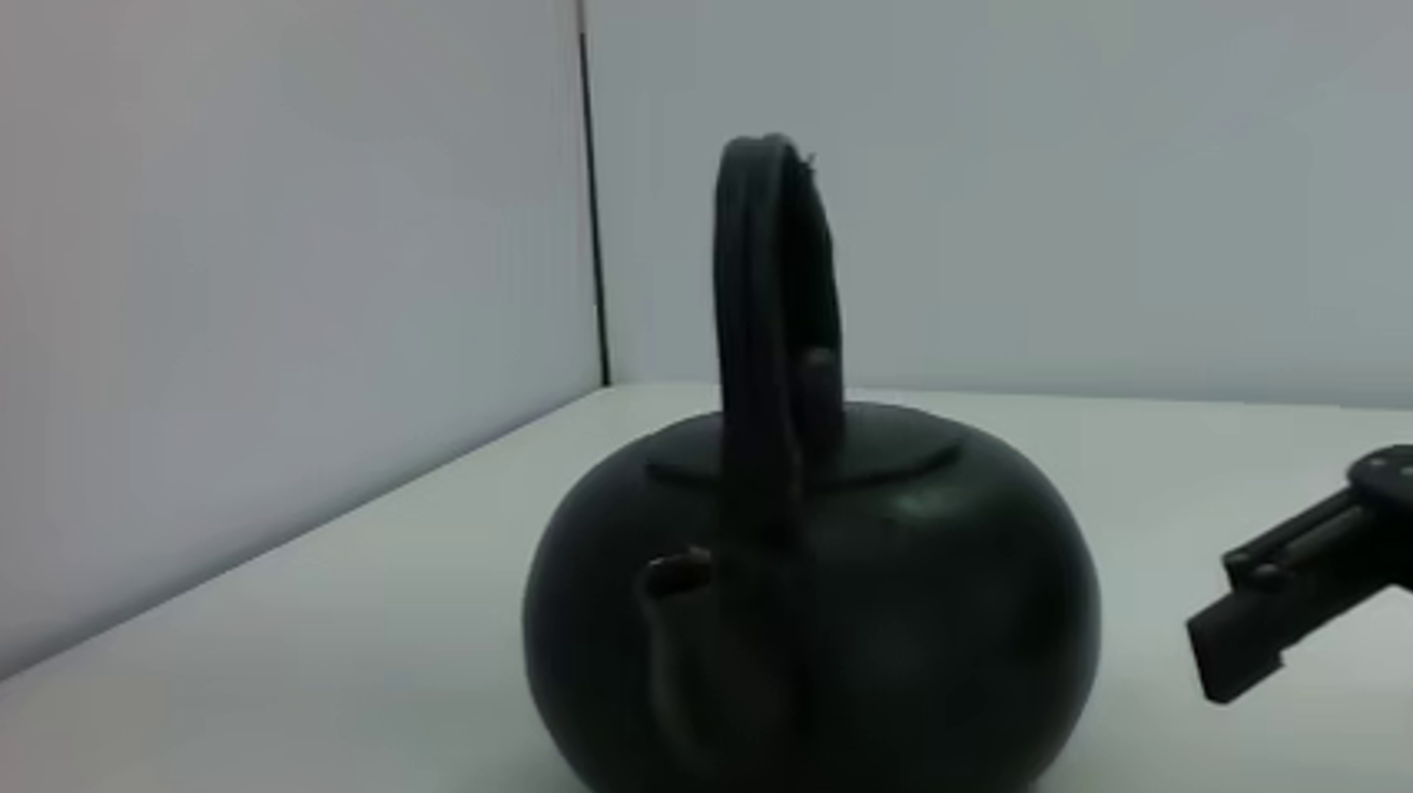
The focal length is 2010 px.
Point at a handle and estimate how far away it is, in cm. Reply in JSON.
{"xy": [774, 270], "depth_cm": 42.1}
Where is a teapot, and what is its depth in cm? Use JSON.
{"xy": [817, 612], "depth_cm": 41.7}
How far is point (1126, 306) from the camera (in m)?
0.86
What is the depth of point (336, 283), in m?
0.76
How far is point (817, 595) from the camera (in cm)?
41.8
